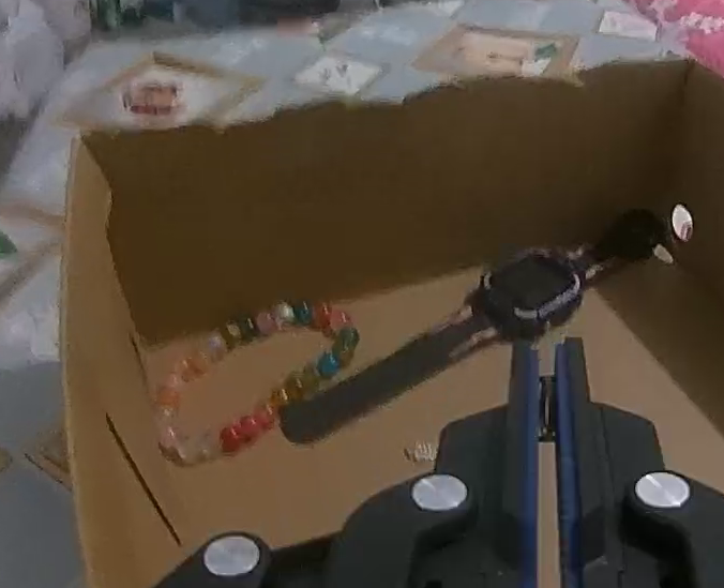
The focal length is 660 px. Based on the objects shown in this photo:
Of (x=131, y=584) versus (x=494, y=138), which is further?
(x=494, y=138)

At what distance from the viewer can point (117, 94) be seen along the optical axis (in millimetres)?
479

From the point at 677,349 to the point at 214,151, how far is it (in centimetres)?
22.9

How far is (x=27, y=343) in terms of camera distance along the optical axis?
30.0cm

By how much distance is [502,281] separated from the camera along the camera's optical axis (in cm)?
31.1

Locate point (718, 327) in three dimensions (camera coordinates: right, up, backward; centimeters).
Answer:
(17.9, -2.1, -30.1)

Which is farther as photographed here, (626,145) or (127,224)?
(626,145)

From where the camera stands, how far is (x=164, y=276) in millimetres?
275

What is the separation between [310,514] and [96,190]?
140mm

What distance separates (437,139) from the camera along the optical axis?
27.6 centimetres

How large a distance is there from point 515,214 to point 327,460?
15.2 cm

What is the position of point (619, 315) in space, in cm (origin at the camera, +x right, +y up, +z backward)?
(12.7, -1.2, -31.2)

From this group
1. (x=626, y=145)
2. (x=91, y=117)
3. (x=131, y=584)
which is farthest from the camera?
(x=91, y=117)

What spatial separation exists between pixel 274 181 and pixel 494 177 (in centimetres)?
10.4

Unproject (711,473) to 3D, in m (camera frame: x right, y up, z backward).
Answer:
(0.140, -0.080, -0.241)

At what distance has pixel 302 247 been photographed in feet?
0.949

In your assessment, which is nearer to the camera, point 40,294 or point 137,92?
point 40,294

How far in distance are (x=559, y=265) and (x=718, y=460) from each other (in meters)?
0.125

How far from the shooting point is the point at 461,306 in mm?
317

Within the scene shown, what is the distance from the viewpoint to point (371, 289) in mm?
320

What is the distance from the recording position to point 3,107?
4.317 feet

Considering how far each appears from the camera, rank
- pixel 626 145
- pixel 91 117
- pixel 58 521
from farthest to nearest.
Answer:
pixel 91 117
pixel 626 145
pixel 58 521

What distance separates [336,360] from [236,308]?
2.05 inches
